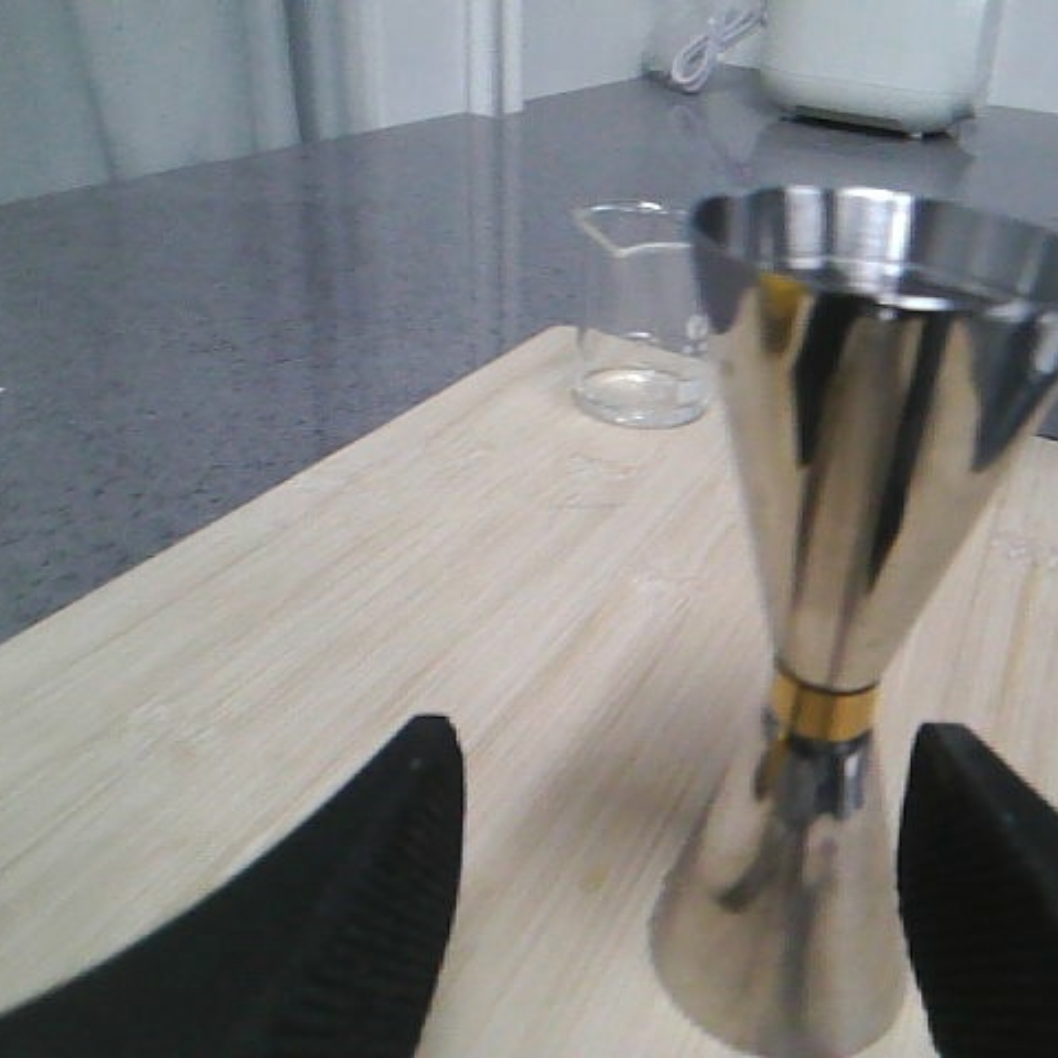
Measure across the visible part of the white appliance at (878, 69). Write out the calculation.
Actual size ~ 21.0 cm
Edge pixels: (759, 69), (990, 69)
Apparent size = 990 - 759 = 231 px
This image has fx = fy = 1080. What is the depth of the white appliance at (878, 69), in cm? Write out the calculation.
Depth = focal length * actual size / apparent size = 1080 * 21.0 / 231 = 98.2 cm
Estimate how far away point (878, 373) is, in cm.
10.6
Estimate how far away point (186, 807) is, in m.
0.188
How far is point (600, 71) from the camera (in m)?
1.097
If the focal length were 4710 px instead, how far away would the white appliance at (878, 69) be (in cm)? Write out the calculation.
Depth = focal length * actual size / apparent size = 4710 * 21.0 / 231 = 428.2 cm
